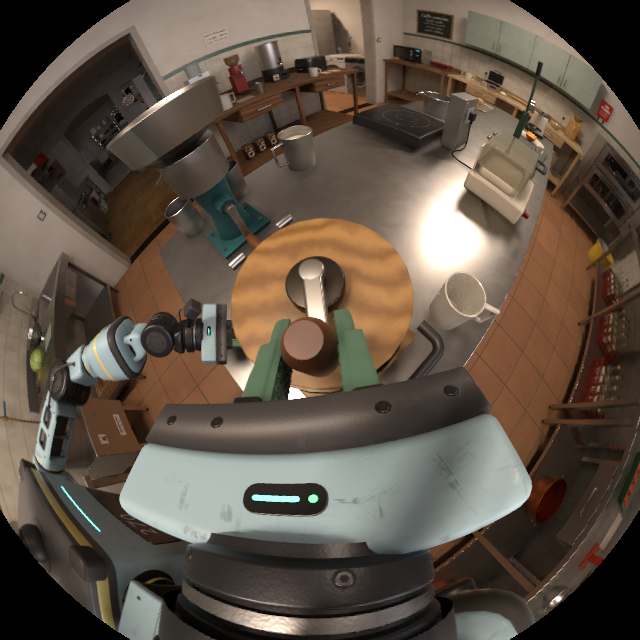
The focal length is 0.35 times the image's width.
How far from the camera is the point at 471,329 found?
0.42 m

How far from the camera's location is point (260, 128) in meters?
1.85

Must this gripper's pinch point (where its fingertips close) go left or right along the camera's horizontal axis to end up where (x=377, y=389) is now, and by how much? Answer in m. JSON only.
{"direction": "right", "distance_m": 0.021}

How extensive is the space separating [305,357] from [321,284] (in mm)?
103

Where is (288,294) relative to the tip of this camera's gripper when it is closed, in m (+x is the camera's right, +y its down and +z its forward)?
(-0.027, -0.029, 0.062)

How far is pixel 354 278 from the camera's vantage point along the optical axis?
0.759 feet

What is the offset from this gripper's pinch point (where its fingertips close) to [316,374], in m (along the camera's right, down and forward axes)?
(0.002, 0.025, -0.033)

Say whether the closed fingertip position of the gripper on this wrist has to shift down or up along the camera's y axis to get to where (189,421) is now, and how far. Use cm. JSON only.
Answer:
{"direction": "down", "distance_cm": 2.9}

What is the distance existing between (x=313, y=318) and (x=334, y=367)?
42mm

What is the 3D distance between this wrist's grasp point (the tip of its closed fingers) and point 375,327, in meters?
0.08

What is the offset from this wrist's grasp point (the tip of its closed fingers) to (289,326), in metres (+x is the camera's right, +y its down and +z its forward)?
(-0.010, -0.002, -0.050)

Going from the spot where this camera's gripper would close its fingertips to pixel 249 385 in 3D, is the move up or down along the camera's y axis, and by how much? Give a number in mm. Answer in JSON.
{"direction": "down", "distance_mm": 24}

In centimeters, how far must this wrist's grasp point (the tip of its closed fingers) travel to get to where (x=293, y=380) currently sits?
7.9

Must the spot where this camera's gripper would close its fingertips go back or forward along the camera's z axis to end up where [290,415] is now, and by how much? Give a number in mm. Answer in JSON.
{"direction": "back", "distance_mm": 93}

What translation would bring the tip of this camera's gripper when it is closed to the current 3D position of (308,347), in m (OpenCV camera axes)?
(-0.001, 0.007, -0.055)

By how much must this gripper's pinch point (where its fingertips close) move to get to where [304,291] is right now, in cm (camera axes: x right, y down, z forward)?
(-0.9, -2.9, 3.5)

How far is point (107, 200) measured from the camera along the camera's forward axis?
2.92 meters

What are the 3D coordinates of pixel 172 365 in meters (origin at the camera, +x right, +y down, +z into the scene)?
(-1.136, 0.351, 1.444)

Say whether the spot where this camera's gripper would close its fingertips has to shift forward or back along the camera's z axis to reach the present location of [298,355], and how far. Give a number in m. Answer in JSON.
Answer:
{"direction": "back", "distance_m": 0.055}
